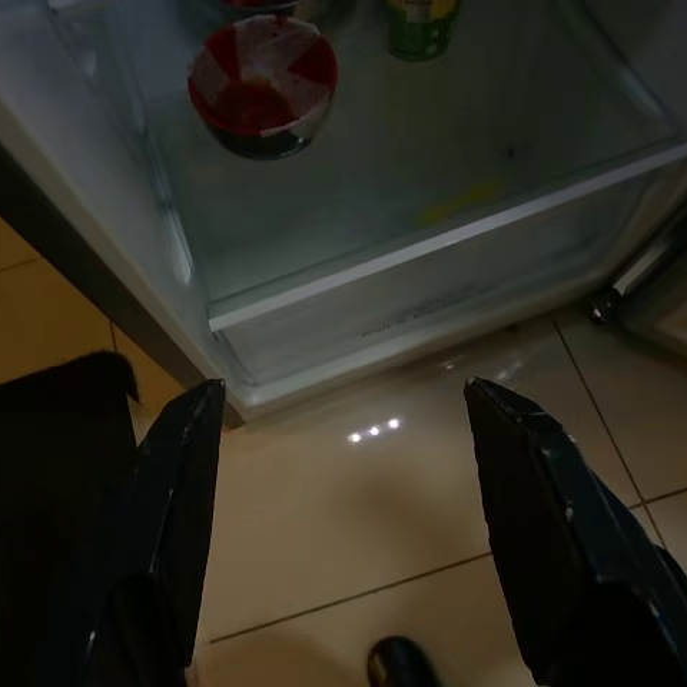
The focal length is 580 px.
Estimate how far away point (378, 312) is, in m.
0.599
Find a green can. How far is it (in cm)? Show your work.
Location: (422, 25)
Opposite edges: (388, 30), (451, 30)
Apparent size = 451 - 388 = 63 px
Actual size ~ 5.5 cm
Depth = focal length * actual size / apparent size = 580 * 5.5 / 63 = 50.6 cm
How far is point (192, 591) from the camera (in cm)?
8.2
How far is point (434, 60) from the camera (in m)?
0.558
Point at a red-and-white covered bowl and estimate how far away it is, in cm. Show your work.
Location: (261, 85)
Opposite edges: (188, 88), (335, 88)
Apparent size = 335 - 188 = 147 px
Actual size ~ 12.0 cm
Depth = focal length * actual size / apparent size = 580 * 12.0 / 147 = 47.3 cm
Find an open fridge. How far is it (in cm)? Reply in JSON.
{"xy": [425, 242], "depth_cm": 48.9}
